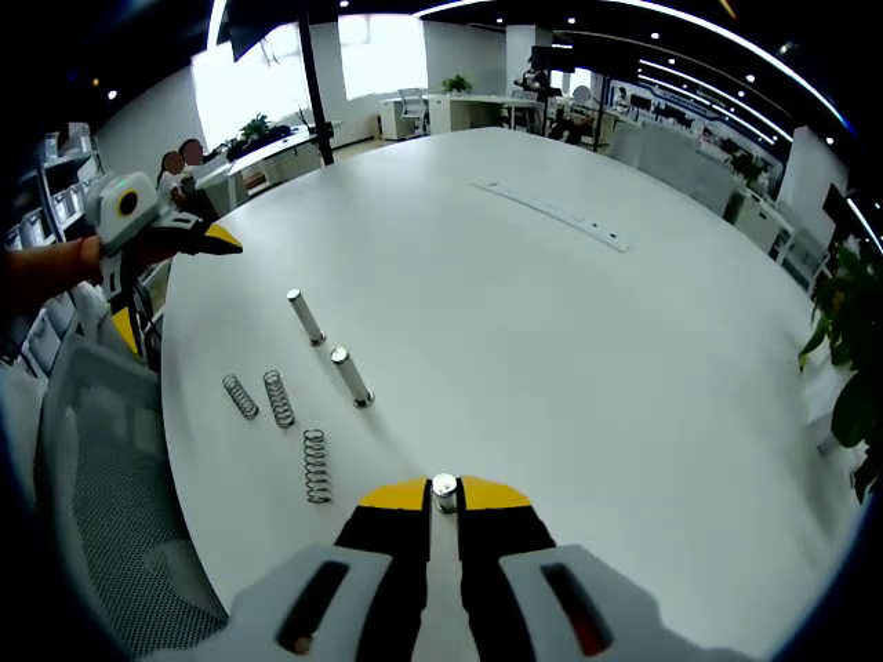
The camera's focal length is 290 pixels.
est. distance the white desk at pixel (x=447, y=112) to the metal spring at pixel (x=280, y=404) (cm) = 396.1
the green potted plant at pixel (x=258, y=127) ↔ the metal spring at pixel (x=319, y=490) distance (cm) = 327.7
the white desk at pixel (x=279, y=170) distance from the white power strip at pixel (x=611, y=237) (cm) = 279.6
